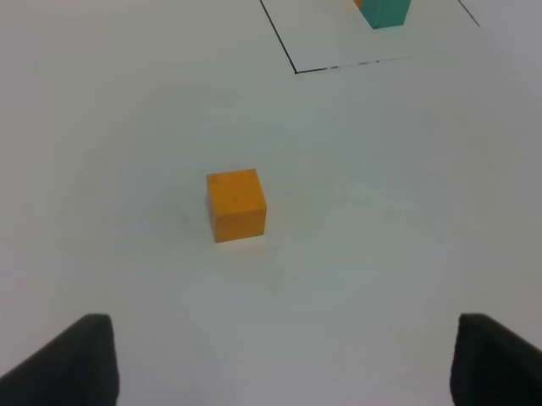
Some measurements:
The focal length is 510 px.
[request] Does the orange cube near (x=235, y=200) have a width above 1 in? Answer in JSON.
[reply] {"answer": true}
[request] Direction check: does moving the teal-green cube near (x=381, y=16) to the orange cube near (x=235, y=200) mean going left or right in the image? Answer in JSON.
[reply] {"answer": "left"}
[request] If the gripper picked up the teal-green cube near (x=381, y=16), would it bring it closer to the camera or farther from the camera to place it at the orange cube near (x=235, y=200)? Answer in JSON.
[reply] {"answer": "closer"}
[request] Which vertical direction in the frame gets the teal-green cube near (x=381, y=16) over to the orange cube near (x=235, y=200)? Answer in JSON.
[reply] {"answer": "down"}
